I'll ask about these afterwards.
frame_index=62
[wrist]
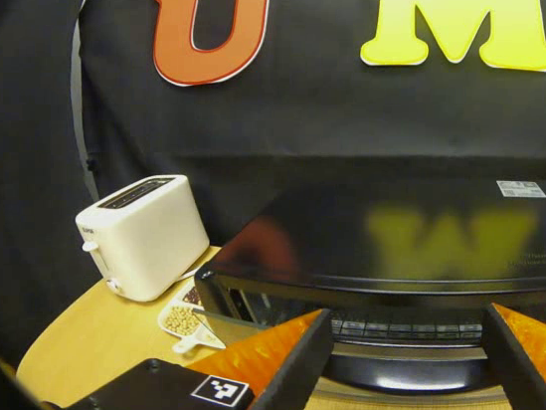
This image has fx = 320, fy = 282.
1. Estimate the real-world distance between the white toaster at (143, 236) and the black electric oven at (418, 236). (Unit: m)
0.388 metres.
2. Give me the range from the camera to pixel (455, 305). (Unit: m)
0.139 metres.
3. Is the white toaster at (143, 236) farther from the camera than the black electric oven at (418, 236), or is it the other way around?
The white toaster.
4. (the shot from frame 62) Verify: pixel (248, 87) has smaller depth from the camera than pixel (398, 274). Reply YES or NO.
NO.
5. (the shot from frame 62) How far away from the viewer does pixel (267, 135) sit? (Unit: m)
0.548 metres.
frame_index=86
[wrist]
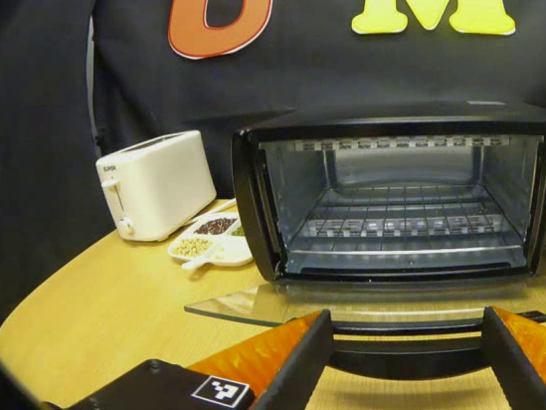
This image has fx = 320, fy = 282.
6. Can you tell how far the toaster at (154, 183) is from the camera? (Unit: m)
0.485 metres.
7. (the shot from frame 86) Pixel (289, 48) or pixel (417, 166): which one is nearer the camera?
Pixel (417, 166).
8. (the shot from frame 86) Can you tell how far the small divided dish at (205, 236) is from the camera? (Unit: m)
0.484 metres.
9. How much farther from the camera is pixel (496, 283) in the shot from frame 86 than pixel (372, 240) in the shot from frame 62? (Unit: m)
0.036 metres.
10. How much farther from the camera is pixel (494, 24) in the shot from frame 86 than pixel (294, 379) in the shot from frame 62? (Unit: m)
0.295 metres.
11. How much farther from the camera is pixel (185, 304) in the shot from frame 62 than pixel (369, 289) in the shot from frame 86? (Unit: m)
0.146 metres.
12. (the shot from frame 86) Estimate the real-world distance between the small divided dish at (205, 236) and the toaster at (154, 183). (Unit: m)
0.123 metres.
